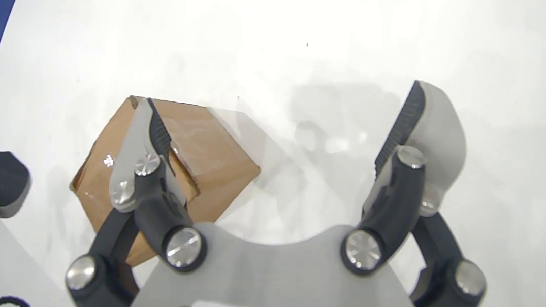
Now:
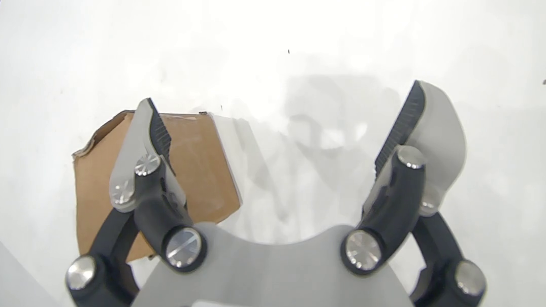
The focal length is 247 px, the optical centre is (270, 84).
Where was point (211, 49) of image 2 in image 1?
[221, 49]
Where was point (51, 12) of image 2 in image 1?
[67, 7]
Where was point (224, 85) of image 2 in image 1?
[232, 84]
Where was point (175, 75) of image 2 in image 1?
[185, 72]
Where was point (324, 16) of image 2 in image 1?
[335, 19]
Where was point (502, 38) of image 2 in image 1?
[513, 47]
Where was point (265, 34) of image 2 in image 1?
[275, 36]
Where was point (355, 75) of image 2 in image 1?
[364, 79]
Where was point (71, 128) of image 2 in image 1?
[82, 120]
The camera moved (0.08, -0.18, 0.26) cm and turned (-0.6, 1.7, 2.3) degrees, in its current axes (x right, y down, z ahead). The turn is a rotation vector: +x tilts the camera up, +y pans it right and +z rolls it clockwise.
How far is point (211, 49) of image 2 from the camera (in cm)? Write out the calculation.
Same point in image 1: (221, 49)
Lens distortion: small
Corrected for the turn = (221, 49) rotated by (0.6, -1.7, -2.3) degrees = (212, 48)
Parallax in x = 212 − 211 = 1 px, too small to triangulate
Depth ≈ 23.1 cm
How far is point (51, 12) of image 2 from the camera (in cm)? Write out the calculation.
Same point in image 1: (67, 7)
Lens distortion: too large to triangulate
Depth ≈ 34.1 cm
